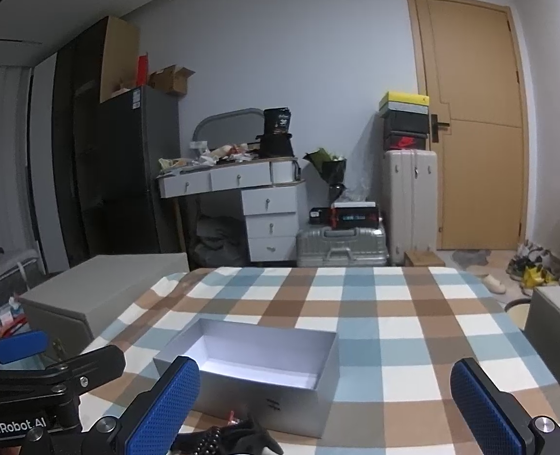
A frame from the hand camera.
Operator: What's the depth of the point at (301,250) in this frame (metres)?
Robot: 1.58 metres.
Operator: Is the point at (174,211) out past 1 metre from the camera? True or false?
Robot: True.
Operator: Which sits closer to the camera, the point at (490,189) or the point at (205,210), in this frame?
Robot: The point at (490,189).
